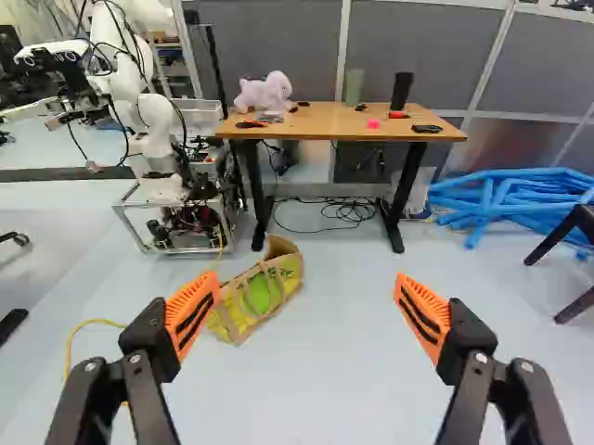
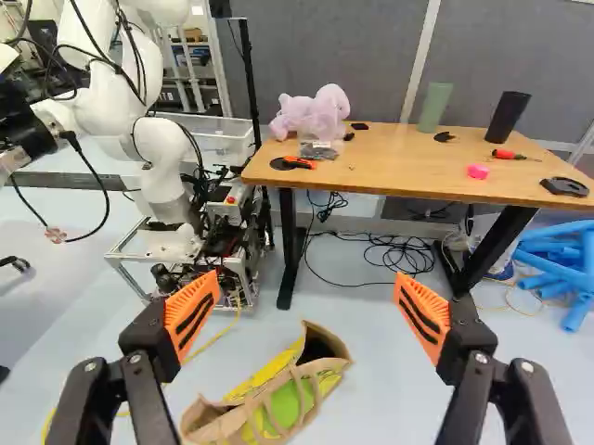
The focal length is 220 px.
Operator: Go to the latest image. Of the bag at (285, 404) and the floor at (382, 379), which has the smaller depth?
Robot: bag
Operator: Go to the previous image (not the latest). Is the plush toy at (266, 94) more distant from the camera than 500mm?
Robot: yes
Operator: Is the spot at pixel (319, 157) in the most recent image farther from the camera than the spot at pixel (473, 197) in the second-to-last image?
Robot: no
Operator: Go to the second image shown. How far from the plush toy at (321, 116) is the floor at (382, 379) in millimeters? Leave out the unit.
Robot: 1020
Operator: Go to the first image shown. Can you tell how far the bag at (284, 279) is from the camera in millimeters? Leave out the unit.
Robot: 1024
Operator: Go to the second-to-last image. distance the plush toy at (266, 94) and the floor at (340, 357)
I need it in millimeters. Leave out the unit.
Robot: 1262
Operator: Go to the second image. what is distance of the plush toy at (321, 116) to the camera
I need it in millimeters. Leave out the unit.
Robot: 773
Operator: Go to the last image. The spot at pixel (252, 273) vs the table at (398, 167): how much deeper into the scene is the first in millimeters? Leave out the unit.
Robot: 298
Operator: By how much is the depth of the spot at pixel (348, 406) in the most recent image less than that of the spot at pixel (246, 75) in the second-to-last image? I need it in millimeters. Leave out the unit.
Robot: 581
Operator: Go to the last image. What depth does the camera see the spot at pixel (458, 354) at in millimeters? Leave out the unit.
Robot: 109
